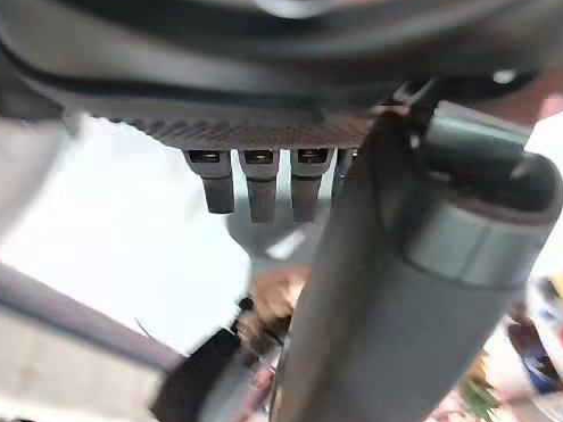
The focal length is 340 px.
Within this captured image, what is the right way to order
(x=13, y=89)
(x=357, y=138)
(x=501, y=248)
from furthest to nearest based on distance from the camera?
(x=13, y=89)
(x=357, y=138)
(x=501, y=248)

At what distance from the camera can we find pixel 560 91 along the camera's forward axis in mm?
51

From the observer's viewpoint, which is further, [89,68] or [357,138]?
[357,138]

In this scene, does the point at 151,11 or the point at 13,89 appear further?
the point at 13,89

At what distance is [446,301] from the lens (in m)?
0.053

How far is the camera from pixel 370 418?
0.237ft

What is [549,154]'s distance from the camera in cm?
39.2

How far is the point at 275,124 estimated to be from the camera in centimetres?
7.4

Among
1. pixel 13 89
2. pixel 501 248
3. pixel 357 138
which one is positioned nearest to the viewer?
pixel 501 248

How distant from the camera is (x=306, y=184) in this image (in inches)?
6.00

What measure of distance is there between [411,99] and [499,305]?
0.035 m

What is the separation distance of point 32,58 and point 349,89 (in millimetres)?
50

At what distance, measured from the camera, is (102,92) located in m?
0.059

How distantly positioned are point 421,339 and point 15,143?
0.346 meters

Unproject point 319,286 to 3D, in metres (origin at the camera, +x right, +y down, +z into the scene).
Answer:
(0.008, 0.016, 0.070)

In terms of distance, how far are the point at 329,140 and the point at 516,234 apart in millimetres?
47

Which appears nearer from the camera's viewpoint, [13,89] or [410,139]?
[410,139]

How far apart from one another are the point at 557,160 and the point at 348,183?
45.9 cm

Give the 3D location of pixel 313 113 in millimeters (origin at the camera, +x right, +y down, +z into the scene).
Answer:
(6, -18, 68)

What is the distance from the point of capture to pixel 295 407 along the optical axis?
3.22 inches

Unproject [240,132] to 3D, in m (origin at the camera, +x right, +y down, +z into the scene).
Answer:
(-0.009, -0.018, 0.079)

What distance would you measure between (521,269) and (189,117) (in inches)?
2.43

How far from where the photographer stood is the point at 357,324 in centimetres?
6.2
